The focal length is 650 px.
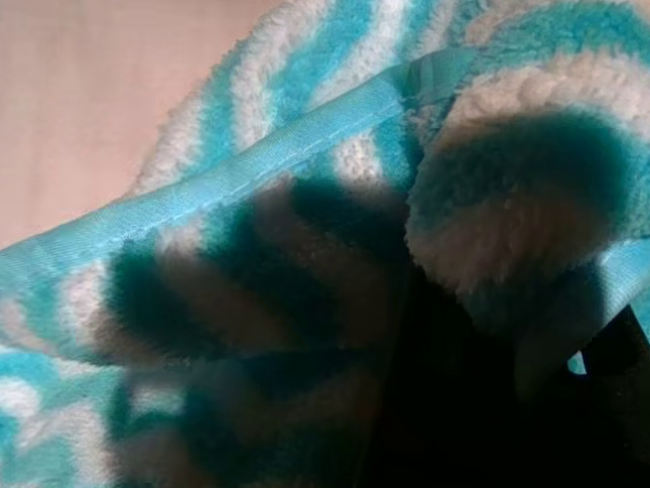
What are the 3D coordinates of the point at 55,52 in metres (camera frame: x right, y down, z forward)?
(-0.062, -0.045, 0.163)

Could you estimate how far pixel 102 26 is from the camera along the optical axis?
16.4 centimetres

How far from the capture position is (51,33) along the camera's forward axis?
0.163 m

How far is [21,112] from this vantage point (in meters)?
0.162

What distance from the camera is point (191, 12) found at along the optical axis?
0.167 m

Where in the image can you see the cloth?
(608, 100)

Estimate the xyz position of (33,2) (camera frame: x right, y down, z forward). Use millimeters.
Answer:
(-67, -57, 162)

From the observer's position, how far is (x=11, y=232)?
163 millimetres

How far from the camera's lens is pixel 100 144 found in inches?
6.49

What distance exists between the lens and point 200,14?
0.167 metres

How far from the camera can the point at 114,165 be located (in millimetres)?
166
